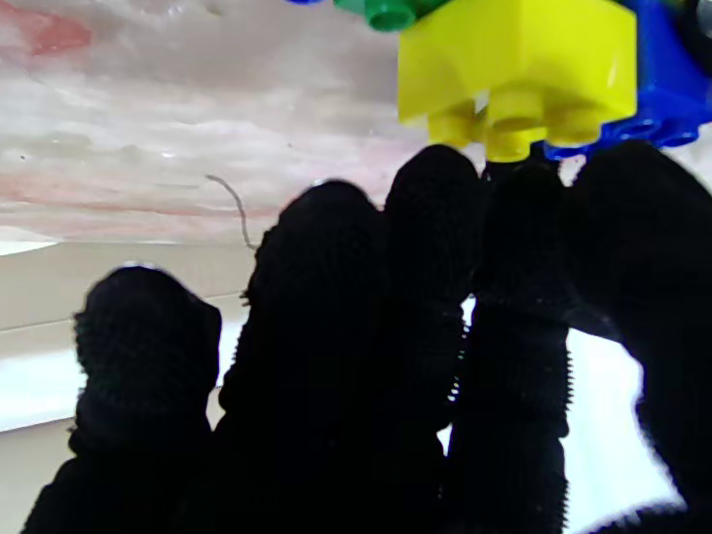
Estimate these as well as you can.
What distance separates the yellow brick located at (526, 57) from the camera? -> 0.083 metres
Which is closer to where the photo was taken from, the point at (587, 88) or the point at (114, 250)? -> the point at (587, 88)
Between the yellow brick located at (526, 57) and the point at (182, 18), what's the distance? -> 0.092 metres
depth of the point at (182, 18) -> 0.134 metres
the camera and the point at (514, 286) more than 0.089 metres apart? Answer yes or no. -> yes
